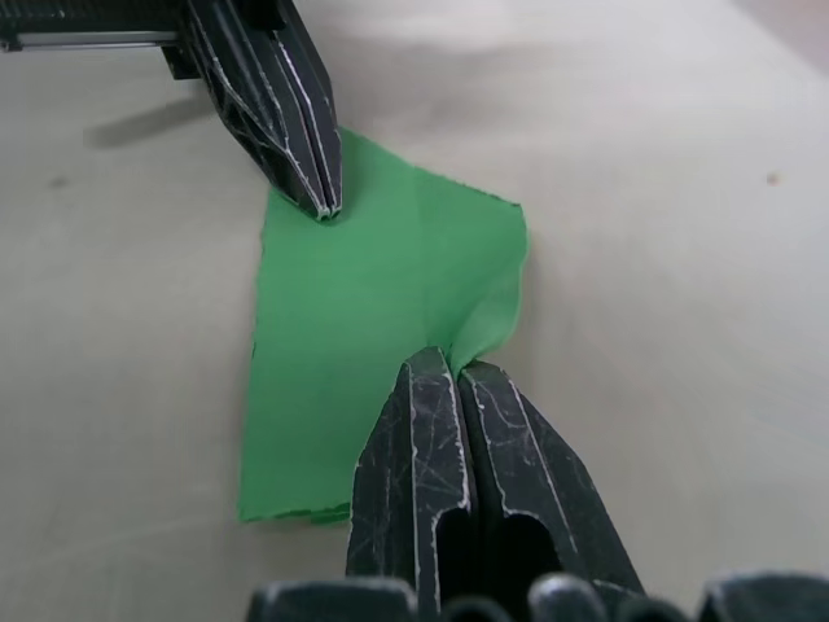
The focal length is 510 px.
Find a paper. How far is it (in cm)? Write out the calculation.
Position in the image: (419, 264)
Endpoints: (257, 321), (498, 347)
Size in pixels = √((498 - 257)² + (347 - 321)²) = 242 px
Actual size ≈ 5.6 cm
Distance = focal length · actual size / size in pixels = 510 · 5.6 / 242 = 11.8 cm
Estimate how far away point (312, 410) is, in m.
0.107
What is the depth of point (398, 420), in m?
0.070
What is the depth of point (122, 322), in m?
0.116
